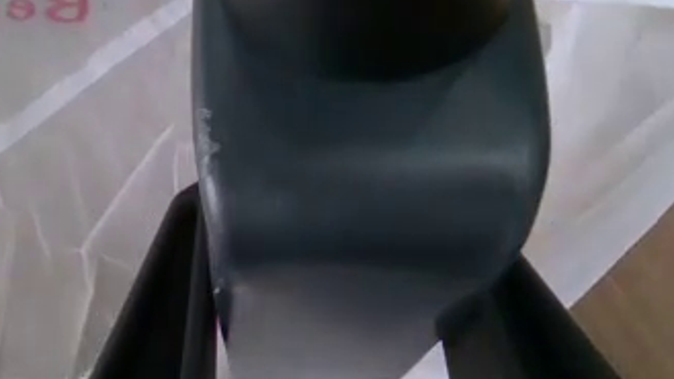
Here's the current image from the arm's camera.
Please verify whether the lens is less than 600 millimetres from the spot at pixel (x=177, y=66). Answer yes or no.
yes

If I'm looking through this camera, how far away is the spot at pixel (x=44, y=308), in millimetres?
approx. 207 millimetres

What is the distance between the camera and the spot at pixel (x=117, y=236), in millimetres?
approx. 223 millimetres

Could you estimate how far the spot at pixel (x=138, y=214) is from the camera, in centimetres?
approx. 22.7 centimetres

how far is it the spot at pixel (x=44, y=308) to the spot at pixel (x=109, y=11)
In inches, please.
approx. 4.7 inches

